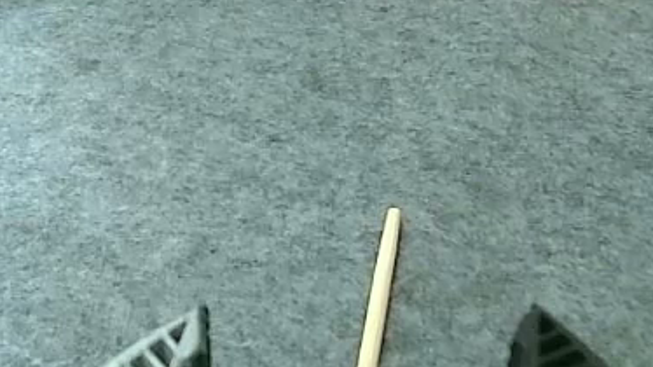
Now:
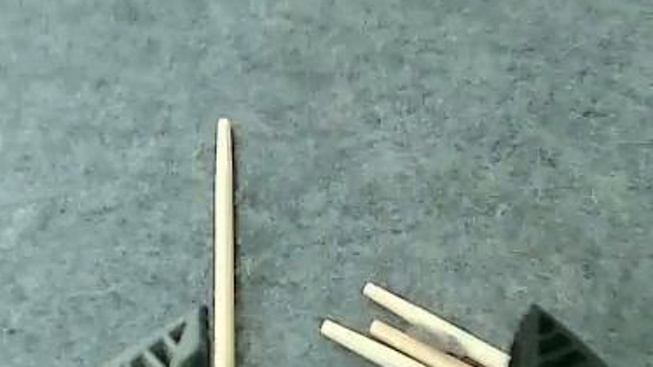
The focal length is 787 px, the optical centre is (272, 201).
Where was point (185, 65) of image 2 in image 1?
[361, 146]
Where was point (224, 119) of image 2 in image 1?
[395, 210]
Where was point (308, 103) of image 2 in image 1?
[479, 217]
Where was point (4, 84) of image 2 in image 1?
[180, 115]
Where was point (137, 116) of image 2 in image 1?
[303, 180]
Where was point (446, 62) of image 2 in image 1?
[629, 214]
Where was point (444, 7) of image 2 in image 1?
[634, 161]
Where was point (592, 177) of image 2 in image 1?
out of view
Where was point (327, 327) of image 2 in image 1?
out of view
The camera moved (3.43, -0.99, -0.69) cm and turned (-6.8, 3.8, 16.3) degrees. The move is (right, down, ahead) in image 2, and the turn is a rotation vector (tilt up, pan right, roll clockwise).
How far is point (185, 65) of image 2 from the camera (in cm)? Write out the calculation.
Same point in image 1: (361, 146)
Lens distortion: small
Corrected for the turn = (361, 146) rotated by (6.8, -3.8, -16.3) degrees = (278, 37)
Shift in x = 278 - 185 = 93 px
Pixels from centre = 278 - 272 = 6 px
Depth = (focal length * move right - pixels from centre * move ahead) / shift = (787 * 3.43 - 6 * (-0.69)) / 93 = (2699.41 - (-4.14)) / 93 = 2703.55 / 93 = 29.1 cm
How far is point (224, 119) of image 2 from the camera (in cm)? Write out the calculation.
Same point in image 1: (395, 210)
Lens distortion: small
Corrected for the turn = (395, 210) rotated by (6.8, -3.8, -16.3) degrees = (328, 90)
Shift in x = 328 - 224 = 104 px
Pixels from centre = 328 - 272 = 56 px
Depth = (focal length * move right - pixels from centre * move ahead) / shift = (787 * 3.43 - 56 * (-0.69)) / 104 = (2699.41 - (-38.64)) / 104 = 2738.05 / 104 = 26.3 cm
